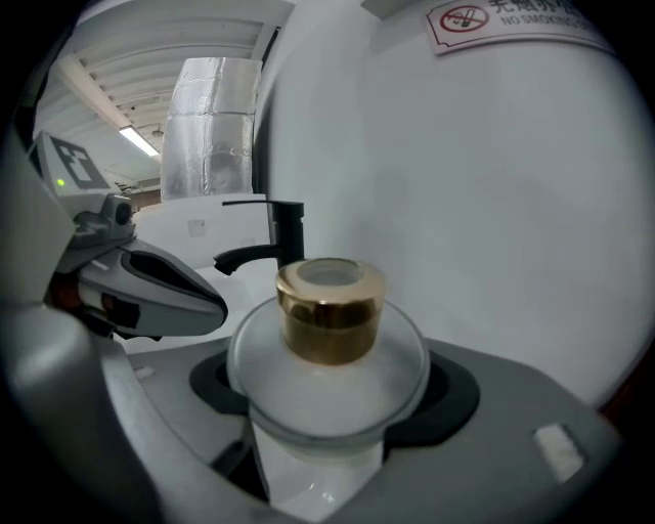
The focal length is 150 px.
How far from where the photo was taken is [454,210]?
11.5 cm

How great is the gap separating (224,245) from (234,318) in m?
0.337

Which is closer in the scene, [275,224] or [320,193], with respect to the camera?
[275,224]

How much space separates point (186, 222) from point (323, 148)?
48.2 centimetres

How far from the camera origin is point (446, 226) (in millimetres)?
124

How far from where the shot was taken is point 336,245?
0.873ft

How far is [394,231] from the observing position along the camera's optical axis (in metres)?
0.173

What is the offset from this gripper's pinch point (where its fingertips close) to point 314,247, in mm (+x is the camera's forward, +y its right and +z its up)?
(218, -23, 78)

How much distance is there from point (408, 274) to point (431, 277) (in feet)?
0.087

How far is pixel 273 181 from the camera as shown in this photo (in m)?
0.495

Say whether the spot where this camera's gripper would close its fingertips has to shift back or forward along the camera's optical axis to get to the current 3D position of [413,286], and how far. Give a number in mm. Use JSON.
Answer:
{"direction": "forward", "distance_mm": 53}

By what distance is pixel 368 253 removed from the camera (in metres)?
0.209

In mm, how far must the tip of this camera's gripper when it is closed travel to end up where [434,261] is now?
128

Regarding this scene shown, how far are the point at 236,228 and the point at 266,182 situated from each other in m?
0.231

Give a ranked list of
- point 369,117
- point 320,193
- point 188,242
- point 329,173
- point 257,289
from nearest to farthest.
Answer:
point 369,117, point 329,173, point 320,193, point 257,289, point 188,242

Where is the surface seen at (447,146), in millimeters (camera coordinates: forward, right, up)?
(106, 113, 107)

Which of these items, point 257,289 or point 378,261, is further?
point 257,289

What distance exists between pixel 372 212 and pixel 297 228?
0.328 ft

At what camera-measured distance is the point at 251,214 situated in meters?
0.496

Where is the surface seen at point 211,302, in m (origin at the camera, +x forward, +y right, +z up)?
(0.092, -0.084, -0.031)

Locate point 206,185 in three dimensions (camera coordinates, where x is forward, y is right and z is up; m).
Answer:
(0.440, -0.445, 0.265)

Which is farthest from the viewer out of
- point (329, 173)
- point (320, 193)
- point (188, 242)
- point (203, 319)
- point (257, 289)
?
point (188, 242)

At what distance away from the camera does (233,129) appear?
42.7 cm

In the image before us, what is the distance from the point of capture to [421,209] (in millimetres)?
143

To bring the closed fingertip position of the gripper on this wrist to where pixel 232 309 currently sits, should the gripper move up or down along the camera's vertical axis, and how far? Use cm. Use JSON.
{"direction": "down", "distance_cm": 4.3}

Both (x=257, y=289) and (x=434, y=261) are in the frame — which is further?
(x=257, y=289)

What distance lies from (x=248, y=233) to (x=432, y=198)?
53.8 cm
